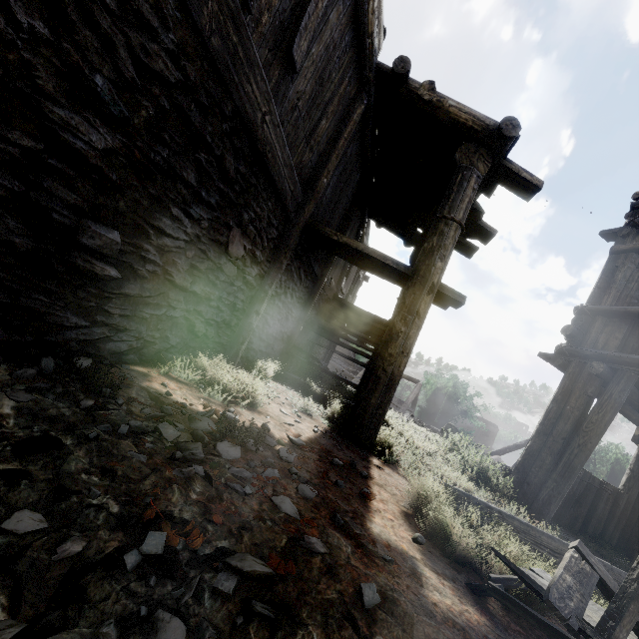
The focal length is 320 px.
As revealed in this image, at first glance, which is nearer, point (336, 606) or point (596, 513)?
point (336, 606)

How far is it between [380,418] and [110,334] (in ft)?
10.4

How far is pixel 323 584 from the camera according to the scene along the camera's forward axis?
1311 mm

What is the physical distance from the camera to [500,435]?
2896 inches

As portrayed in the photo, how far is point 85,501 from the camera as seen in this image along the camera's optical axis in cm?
118

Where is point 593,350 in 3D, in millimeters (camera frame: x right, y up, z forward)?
(4748, -545, 5535)

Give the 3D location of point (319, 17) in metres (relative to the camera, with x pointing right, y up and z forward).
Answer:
(0.00, 2.92, 3.09)

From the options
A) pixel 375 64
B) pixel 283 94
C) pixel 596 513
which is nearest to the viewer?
pixel 283 94

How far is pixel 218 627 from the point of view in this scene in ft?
3.26

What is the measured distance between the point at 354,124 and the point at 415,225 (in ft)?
14.5

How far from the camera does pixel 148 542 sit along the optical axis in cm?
108

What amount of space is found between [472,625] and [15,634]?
179 cm

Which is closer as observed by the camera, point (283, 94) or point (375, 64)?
point (283, 94)

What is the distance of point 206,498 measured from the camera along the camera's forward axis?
145 cm

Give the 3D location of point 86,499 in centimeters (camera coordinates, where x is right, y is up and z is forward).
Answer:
(-86, -67, 118)

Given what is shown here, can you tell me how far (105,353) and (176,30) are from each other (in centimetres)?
219

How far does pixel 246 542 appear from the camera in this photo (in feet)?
4.35

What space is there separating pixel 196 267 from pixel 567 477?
6165 millimetres

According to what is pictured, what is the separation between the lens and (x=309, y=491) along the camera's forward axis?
199 cm

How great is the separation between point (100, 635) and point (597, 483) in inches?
336

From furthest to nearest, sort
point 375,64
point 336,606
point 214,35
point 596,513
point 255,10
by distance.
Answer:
point 596,513 → point 375,64 → point 255,10 → point 214,35 → point 336,606

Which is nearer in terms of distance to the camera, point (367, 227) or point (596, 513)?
point (596, 513)

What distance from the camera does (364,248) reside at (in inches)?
188
